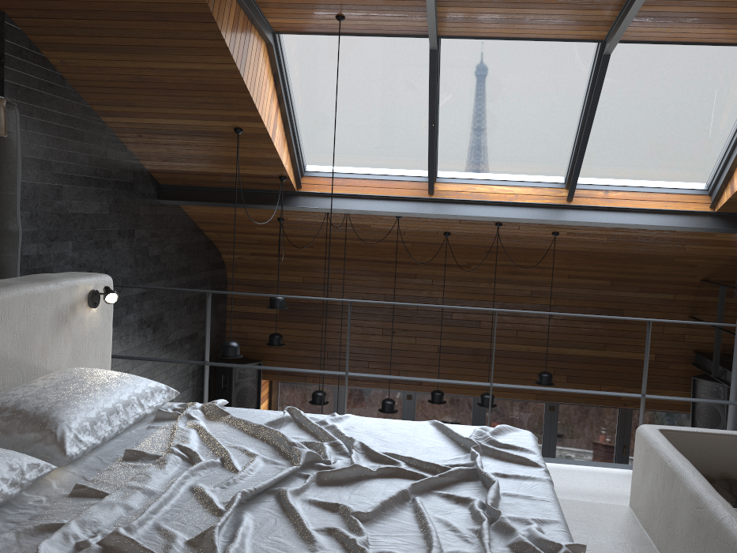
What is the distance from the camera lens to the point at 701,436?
303 cm

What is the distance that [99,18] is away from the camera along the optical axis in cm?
449

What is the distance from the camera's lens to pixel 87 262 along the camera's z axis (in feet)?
18.8

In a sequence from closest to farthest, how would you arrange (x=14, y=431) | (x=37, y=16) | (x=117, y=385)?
(x=14, y=431), (x=117, y=385), (x=37, y=16)

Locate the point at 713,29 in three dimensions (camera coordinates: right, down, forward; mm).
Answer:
(2465, -1763, 4951)

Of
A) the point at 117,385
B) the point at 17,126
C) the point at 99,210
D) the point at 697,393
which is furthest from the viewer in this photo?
the point at 697,393

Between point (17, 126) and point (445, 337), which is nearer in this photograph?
point (17, 126)

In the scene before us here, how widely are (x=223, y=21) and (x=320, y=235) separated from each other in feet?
12.1

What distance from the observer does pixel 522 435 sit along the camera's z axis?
2692mm

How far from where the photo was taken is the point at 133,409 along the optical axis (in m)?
2.58

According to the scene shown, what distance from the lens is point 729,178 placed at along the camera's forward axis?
240 inches

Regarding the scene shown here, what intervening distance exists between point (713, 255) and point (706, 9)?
3.53 metres

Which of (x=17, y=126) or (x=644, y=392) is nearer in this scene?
(x=17, y=126)

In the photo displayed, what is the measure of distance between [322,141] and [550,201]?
7.34ft

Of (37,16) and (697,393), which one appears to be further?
(697,393)

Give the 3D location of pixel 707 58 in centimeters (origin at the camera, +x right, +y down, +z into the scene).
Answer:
(264, -170, 541)

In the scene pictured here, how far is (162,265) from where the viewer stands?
23.6 feet

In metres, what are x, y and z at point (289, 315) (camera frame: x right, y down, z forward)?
(-1.04, 0.51, 9.23)

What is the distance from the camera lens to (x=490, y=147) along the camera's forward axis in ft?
21.1

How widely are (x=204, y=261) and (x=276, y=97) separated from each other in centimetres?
305

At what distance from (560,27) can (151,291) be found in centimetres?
447

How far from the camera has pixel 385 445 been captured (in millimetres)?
2504

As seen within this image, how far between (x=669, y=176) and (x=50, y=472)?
599 cm
